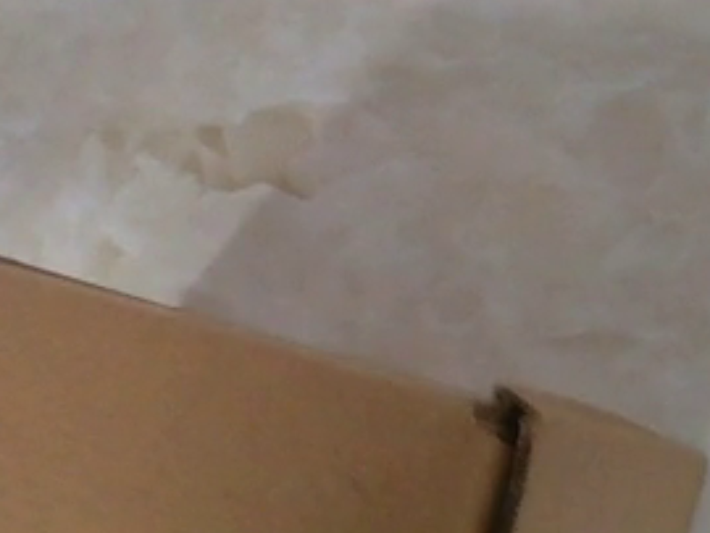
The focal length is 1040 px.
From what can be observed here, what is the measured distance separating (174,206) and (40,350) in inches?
7.11

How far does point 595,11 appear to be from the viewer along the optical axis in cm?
26.9

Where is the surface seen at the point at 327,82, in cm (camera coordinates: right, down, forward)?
(-0.8, -5.3, 29.8)

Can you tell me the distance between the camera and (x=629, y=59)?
26.2cm

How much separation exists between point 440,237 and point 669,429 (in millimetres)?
76

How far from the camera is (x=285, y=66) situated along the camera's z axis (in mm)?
305

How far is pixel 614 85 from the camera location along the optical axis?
0.862 feet

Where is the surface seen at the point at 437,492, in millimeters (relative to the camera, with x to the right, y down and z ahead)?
(8, 23, 105)

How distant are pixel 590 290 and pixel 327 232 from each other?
7.5 cm

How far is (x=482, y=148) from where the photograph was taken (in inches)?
10.78

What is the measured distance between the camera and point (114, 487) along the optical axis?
12.2 centimetres

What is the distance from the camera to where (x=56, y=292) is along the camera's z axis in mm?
134

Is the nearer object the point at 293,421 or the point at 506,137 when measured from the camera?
the point at 293,421

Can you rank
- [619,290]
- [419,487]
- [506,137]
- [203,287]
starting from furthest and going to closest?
[203,287]
[506,137]
[619,290]
[419,487]

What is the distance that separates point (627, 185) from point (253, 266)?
105 mm

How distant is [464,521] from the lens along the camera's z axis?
103 mm

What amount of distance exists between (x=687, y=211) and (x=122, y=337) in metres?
0.164

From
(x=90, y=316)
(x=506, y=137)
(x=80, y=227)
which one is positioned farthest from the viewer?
(x=80, y=227)

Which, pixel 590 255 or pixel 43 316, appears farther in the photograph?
pixel 590 255

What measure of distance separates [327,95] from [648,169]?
9.4cm

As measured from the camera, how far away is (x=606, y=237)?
25.5 centimetres

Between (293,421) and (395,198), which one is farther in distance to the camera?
(395,198)

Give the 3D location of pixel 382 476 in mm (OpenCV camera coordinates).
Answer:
(3, 22, 108)
